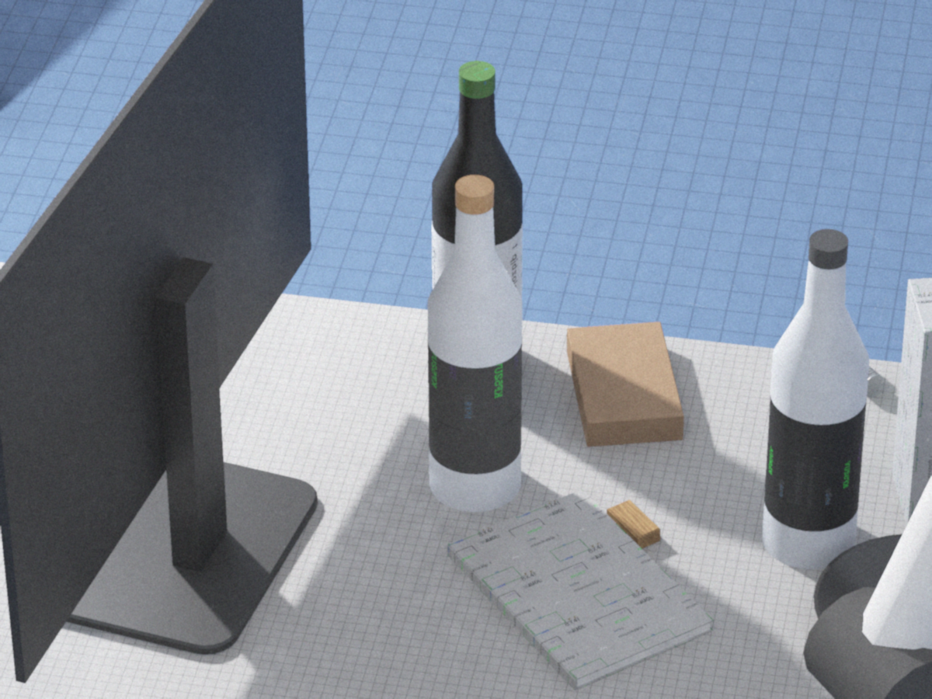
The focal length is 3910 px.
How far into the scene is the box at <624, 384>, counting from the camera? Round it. About 3.3 m from the camera.
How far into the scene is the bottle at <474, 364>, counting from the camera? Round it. About 3.1 m from the camera.
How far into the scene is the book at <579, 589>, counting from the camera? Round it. About 3.1 m from the camera.
